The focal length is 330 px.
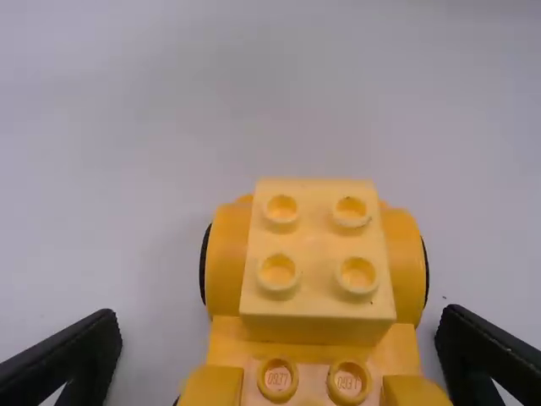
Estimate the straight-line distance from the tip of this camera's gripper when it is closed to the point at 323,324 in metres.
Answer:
0.03

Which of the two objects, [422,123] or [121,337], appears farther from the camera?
[422,123]

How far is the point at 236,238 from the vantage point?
88 millimetres

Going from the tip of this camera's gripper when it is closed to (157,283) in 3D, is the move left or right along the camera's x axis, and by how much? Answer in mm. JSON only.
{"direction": "left", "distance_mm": 43}

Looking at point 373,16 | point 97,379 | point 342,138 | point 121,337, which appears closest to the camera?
point 97,379

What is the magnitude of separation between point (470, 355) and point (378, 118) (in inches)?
4.78

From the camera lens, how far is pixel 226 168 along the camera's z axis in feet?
0.49

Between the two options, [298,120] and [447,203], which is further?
[298,120]

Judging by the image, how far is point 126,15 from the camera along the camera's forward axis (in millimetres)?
253

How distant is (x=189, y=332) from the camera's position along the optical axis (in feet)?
0.34

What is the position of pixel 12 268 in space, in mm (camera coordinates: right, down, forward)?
(-98, 23, 120)

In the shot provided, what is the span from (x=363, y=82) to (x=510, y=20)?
0.453 feet

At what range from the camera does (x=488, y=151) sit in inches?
6.01

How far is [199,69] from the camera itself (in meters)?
0.20

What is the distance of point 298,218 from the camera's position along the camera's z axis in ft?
0.27

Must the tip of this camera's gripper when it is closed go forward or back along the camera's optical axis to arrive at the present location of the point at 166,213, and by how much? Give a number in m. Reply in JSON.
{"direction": "forward", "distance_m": 0.040}

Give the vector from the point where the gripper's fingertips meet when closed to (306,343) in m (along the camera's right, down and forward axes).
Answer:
(0.006, -0.001, -0.015)

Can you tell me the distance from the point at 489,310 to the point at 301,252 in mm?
74

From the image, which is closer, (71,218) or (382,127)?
(71,218)

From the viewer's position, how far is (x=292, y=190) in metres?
0.09

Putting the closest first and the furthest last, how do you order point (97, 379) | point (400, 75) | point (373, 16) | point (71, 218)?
point (97, 379) < point (71, 218) < point (400, 75) < point (373, 16)

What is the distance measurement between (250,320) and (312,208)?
31 mm

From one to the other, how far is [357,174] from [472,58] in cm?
13.0

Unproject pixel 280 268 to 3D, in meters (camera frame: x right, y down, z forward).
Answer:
(0.001, 0.014, 0.075)

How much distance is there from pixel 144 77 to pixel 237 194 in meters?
0.11

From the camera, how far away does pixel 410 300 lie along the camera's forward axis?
84 mm

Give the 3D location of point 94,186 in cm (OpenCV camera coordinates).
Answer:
(-8.1, -0.9, 14.4)
